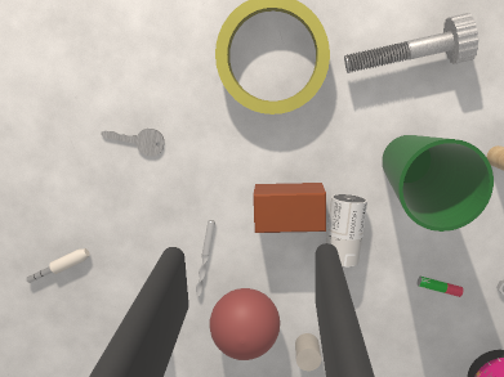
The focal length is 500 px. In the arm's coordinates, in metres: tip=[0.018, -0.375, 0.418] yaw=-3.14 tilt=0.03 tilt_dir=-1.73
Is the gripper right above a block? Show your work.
Block: at (289, 207)
Spot straight below the gripper: (269, 139)
Gap right in the image ≈ 0.017 m
Gap up in the image ≈ -0.054 m
Image right, in the arm's axes = (cos(yaw), sin(yaw)) = (cos(-3.14), sin(-3.14)) = (-1.000, -0.002)
Image up, in the arm's axes = (-sin(yaw), cos(yaw)) = (0.002, -1.000)
Move = gap right * image right + gap up * image up = 0.017 * (-1.000, -0.002) + (-0.054) * (0.002, -1.000) = (-0.017, 0.054) m
Goal = tip + move = (0.018, -0.375) + (-0.017, 0.054) = (0.001, -0.321) m
Length of the move = sqrt((-0.017)^2 + 0.054^2) = 0.057 m
Lined up (within 0.02 m)? 0.057 >= 0.02, so no
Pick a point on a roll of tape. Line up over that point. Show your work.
Roll of tape: at (262, 8)
Spot straight below the gripper: (269, 139)
Gap right in the image ≈ -0.003 m
Gap up in the image ≈ 0.110 m
Image right, in the arm's axes = (cos(yaw), sin(yaw)) = (cos(-3.14), sin(-3.14)) = (-1.000, -0.002)
Image up, in the arm's axes = (-sin(yaw), cos(yaw)) = (0.002, -1.000)
Move = gap right * image right + gap up * image up = -0.003 * (-1.000, -0.002) + 0.110 * (0.002, -1.000) = (0.003, -0.110) m
Goal = tip + move = (0.018, -0.375) + (0.003, -0.110) = (0.021, -0.485) m
Length of the move = sqrt(0.003^2 + (-0.110)^2) = 0.110 m
Lined up before moving (within 0.02 m)? 0.110 >= 0.02, so no
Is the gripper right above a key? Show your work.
Key: at (142, 140)
Spot straight below the gripper: (269, 139)
Gap right in the image ≈ -0.116 m
Gap up in the image ≈ 0.001 m
Image right, in the arm's axes = (cos(yaw), sin(yaw)) = (cos(-3.14), sin(-3.14)) = (-1.000, -0.002)
Image up, in the arm's axes = (-sin(yaw), cos(yaw)) = (0.002, -1.000)
Move = gap right * image right + gap up * image up = -0.116 * (-1.000, -0.002) + 0.001 * (0.002, -1.000) = (0.116, -0.001) m
Goal = tip + move = (0.018, -0.375) + (0.116, -0.001) = (0.134, -0.376) m
Length of the move = sqrt(0.116^2 + (-0.001)^2) = 0.116 m
Lined up (within 0.02 m)? 0.116 >= 0.02, so no
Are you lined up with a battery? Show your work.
Battery: at (347, 227)
Spot straight below the gripper: (269, 139)
Gap right in the image ≈ 0.069 m
Gap up in the image ≈ -0.076 m
Image right, in the arm's axes = (cos(yaw), sin(yaw)) = (cos(-3.14), sin(-3.14)) = (-1.000, -0.002)
Image up, in the arm's axes = (-sin(yaw), cos(yaw)) = (0.002, -1.000)
Move = gap right * image right + gap up * image up = 0.069 * (-1.000, -0.002) + (-0.076) * (0.002, -1.000) = (-0.069, 0.076) m
Goal = tip + move = (0.018, -0.375) + (-0.069, 0.076) = (-0.051, -0.299) m
Length of the move = sqrt((-0.069)^2 + 0.076^2) = 0.103 m
Lined up (within 0.02 m)? 0.103 >= 0.02, so no
